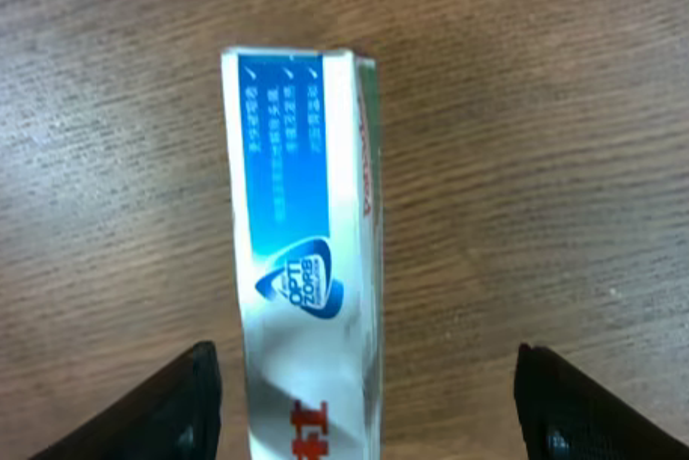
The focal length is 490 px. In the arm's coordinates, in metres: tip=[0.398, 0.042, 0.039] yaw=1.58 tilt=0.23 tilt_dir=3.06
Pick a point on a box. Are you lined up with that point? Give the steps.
Box: pixel (300, 92)
Where the gripper would land: (380, 366)
Offset right in the image ≈ -0.013 m
Offset up in the image ≈ 0.052 m
Image right, in the arm's axes = (cos(yaw), sin(yaw)) = (cos(1.58), sin(1.58)) = (-0.009, 1.000)
Image up, in the arm's axes = (-sin(yaw), cos(yaw)) = (-1.000, -0.009)
Move = offset right × image right + offset up × image up = -0.013 × (-0.009, 1.000) + 0.052 × (-1.000, -0.009) = (-0.052, -0.013) m
New position = tip + move = (0.398, 0.042) + (-0.052, -0.013) = (0.346, 0.029) m
Distance to move = √((-0.052)² + (-0.013)²) = 0.054 m
Lined up (within 0.02 m)? 0.054 ≥ 0.02, so no
